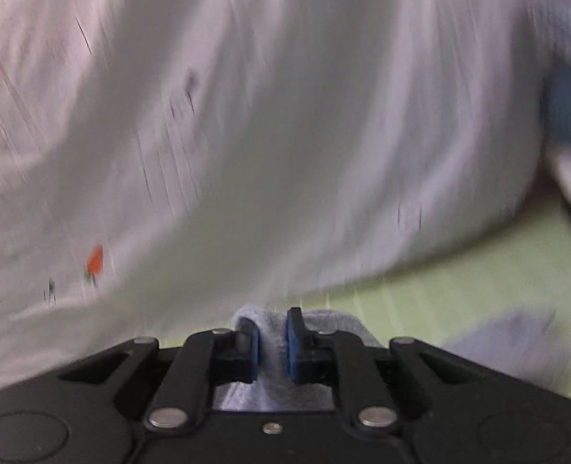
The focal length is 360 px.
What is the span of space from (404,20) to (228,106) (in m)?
0.212

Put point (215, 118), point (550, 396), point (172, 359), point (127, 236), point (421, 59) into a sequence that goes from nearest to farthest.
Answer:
point (550, 396), point (172, 359), point (421, 59), point (215, 118), point (127, 236)

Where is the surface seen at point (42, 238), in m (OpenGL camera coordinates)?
(-0.377, -0.011, -0.464)

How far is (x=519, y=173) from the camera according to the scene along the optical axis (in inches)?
14.71

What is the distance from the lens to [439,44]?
307mm

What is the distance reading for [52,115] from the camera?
14.31 inches

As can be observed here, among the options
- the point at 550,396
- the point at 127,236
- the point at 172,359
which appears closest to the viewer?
the point at 550,396

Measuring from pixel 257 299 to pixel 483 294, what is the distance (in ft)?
0.979

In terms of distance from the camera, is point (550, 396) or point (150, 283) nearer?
point (550, 396)

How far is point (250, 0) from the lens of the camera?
12.09 inches

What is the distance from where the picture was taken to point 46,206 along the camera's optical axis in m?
0.436

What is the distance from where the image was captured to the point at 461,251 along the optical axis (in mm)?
426

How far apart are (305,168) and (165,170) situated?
0.169m

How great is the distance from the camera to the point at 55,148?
1.270ft

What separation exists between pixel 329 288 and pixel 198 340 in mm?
399

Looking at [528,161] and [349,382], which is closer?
[349,382]

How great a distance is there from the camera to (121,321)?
0.533 m

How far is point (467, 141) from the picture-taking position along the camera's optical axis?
351 millimetres

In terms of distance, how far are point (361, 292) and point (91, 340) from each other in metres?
0.468

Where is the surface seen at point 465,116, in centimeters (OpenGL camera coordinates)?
(19.5, 12.3, -33.7)

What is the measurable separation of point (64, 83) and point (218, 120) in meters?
0.204

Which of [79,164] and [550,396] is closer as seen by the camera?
[550,396]

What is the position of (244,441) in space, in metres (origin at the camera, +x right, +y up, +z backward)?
(-0.006, -0.034, -0.051)
